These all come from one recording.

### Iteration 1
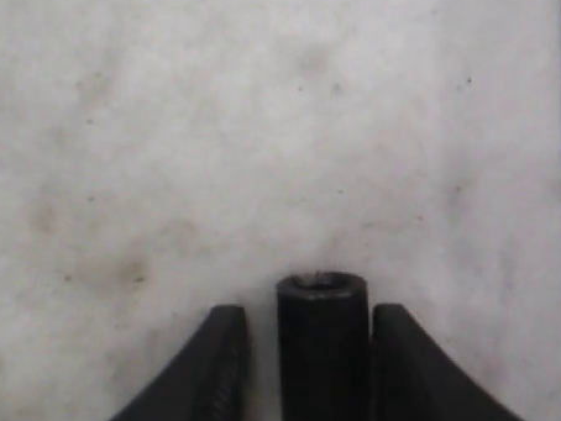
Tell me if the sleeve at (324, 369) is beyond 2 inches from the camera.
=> Yes

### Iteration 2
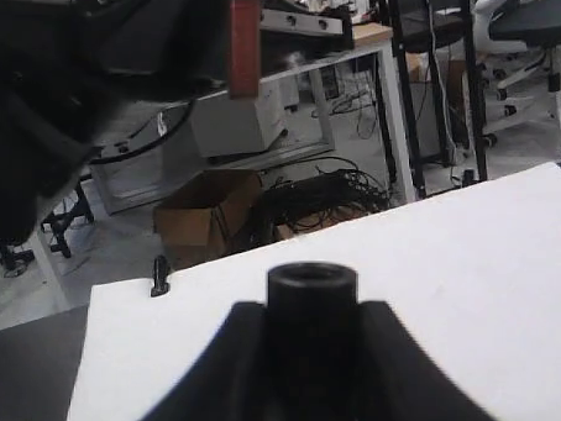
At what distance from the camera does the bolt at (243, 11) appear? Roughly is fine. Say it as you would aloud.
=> Six inches
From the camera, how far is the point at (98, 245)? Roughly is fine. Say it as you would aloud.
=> One hundred one inches
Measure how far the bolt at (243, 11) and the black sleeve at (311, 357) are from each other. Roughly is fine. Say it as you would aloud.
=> Four inches
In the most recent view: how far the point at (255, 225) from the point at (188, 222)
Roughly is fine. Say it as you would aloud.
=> Nine inches
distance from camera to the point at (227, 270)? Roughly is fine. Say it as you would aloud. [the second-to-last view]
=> Five inches
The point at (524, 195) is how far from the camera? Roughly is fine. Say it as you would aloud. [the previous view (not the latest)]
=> Five inches
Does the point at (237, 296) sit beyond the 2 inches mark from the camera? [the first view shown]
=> Yes
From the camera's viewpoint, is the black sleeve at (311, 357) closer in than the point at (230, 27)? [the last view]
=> Yes
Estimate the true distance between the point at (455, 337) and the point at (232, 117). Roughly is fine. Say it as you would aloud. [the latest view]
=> One hundred one inches
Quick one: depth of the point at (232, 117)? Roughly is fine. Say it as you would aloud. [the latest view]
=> One hundred seventeen inches
